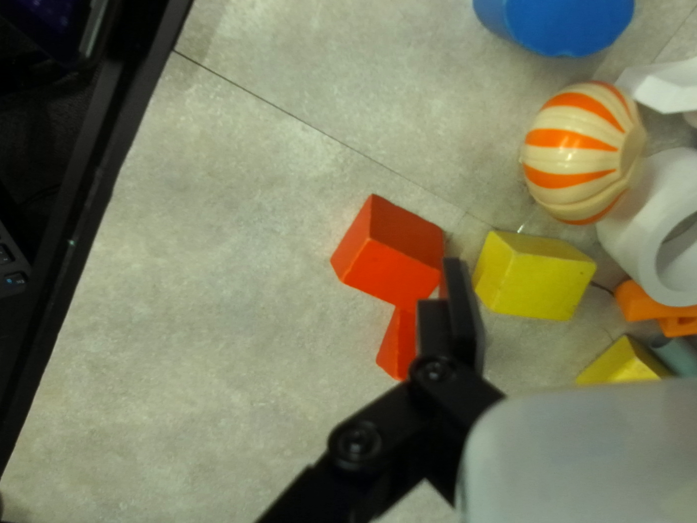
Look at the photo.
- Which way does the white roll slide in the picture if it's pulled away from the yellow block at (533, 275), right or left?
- right
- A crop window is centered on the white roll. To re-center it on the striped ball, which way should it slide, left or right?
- left
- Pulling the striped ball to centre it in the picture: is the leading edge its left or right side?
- left
